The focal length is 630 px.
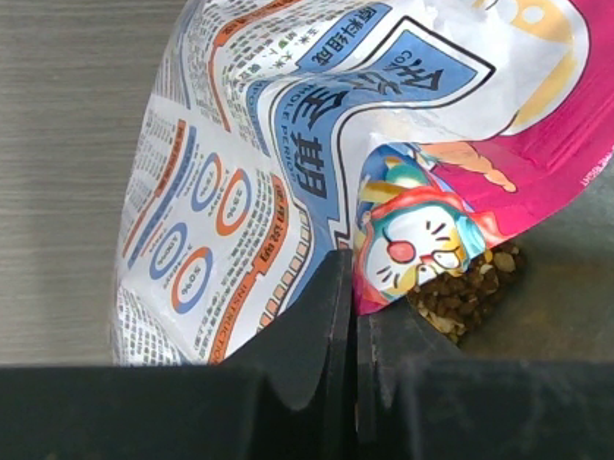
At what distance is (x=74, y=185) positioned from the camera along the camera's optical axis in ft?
1.432

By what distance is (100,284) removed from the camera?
45.1 centimetres

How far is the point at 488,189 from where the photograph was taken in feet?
0.437

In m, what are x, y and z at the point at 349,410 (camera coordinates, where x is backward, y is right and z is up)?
(-0.092, 0.006, -0.026)

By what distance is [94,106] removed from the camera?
0.426 metres

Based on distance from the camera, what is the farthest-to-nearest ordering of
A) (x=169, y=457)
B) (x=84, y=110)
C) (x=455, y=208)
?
(x=84, y=110), (x=455, y=208), (x=169, y=457)

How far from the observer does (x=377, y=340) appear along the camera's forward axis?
0.301ft

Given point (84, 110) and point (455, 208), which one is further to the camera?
point (84, 110)

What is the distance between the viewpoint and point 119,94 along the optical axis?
1.395 ft

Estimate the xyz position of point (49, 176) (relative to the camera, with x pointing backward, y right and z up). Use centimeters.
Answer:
(-43.4, -17.0, 3.6)

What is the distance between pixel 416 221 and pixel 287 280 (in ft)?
0.155

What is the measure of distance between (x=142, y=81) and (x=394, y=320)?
1.195 feet

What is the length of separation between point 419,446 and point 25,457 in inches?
0.78

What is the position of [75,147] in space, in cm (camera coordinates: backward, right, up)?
(-43.1, -15.2, 5.6)

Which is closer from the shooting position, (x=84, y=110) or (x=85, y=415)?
(x=85, y=415)

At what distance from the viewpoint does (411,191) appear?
132 millimetres

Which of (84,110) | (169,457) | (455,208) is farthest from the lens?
(84,110)

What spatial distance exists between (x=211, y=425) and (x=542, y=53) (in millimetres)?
150

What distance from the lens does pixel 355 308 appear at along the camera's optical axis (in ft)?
0.354

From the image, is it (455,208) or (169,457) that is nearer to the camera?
(169,457)

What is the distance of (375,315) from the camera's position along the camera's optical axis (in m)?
0.102

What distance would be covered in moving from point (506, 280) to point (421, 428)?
0.352m
